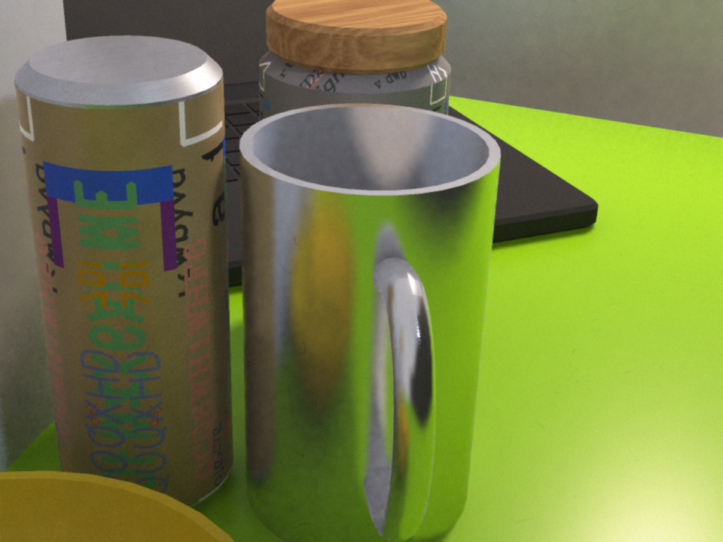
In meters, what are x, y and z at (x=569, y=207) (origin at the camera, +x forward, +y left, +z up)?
(0.506, -0.099, 0.030)

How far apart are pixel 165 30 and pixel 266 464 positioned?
15.13 inches

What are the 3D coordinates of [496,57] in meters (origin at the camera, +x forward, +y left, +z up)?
(0.785, -0.100, 0.158)

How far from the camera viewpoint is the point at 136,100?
0.255 meters

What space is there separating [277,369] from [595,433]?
0.433 feet

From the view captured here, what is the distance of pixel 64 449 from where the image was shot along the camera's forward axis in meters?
0.311

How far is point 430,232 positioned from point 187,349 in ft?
0.257

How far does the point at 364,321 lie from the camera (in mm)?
269

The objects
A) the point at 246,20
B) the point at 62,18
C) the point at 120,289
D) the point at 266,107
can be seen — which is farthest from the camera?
the point at 246,20

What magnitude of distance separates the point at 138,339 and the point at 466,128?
107 millimetres

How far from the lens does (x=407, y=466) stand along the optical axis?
24.5cm

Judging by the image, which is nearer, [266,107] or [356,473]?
[356,473]

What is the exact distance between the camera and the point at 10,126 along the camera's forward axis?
30.8cm

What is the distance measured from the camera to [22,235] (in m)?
0.324

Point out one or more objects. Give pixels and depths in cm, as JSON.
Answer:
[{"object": "can", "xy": [132, 257], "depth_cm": 27.3}]

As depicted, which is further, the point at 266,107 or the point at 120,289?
the point at 266,107

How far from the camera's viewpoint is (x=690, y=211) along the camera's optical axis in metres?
0.537

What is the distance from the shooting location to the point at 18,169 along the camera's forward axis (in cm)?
31.6
